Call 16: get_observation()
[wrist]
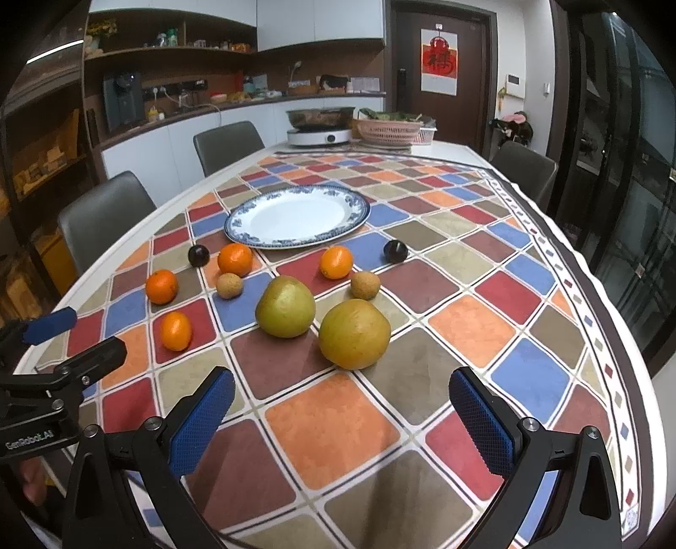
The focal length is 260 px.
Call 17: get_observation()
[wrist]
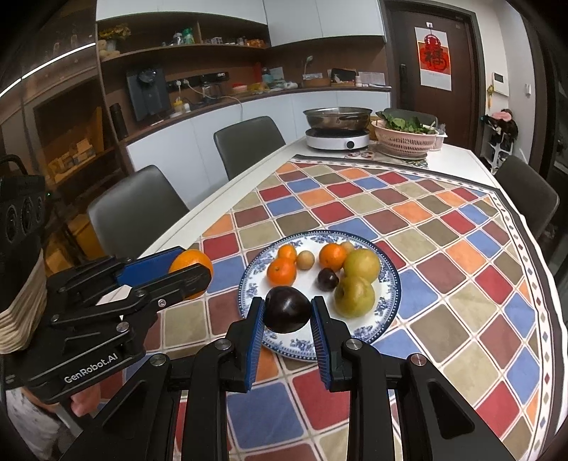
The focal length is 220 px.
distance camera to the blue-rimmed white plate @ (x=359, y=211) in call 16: 362 millimetres.
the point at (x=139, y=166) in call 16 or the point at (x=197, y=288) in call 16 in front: The point at (x=197, y=288) in call 16.
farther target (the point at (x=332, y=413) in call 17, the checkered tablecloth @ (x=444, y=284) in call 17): The checkered tablecloth @ (x=444, y=284) in call 17.
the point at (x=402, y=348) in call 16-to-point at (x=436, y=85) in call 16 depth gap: 1479 millimetres.
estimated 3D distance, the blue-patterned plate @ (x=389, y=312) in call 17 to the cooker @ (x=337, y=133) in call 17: 658 millimetres.
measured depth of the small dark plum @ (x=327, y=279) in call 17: 274 millimetres.
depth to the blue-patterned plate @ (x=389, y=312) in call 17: 230 millimetres.
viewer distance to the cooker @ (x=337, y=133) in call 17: 686 millimetres.
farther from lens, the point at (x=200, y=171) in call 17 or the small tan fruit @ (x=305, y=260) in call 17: The point at (x=200, y=171) in call 17.
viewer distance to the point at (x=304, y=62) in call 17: 1600 millimetres.
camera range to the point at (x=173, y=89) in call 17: 1069 millimetres.
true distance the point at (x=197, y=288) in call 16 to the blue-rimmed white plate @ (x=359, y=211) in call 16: 241 millimetres.
